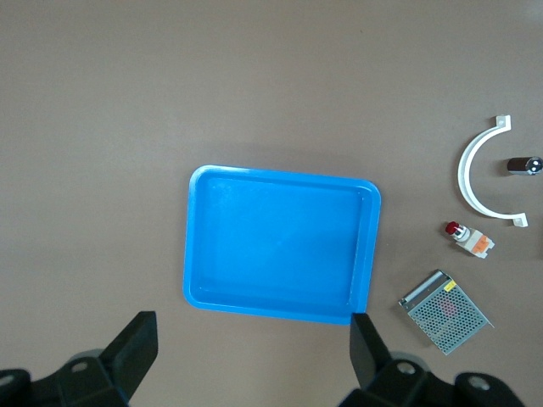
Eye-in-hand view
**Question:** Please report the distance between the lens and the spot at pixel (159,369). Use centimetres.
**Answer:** 65.0 cm.

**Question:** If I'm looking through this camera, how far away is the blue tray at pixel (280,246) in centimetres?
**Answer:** 61.0 cm.

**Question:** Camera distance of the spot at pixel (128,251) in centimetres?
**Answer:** 62.2 cm.

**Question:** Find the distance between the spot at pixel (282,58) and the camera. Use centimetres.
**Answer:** 57.1 cm.

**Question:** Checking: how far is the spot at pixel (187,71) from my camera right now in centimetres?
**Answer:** 57.8 cm.

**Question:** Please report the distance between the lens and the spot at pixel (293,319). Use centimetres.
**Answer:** 60.0 cm.

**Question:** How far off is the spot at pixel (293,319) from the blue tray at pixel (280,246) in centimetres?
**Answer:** 13.5 cm.

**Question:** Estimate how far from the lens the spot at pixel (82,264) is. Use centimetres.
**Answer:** 62.8 cm.

